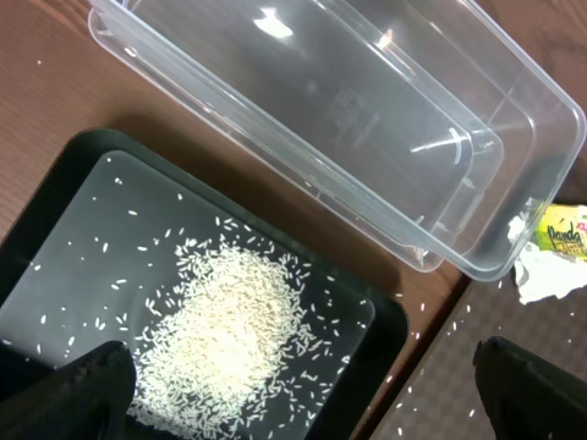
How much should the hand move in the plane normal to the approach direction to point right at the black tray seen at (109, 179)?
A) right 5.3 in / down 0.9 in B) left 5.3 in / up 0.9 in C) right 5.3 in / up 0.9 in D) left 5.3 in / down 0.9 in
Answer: D) left 5.3 in / down 0.9 in
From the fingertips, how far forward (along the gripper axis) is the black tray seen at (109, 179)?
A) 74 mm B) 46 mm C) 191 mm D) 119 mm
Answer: C) 191 mm
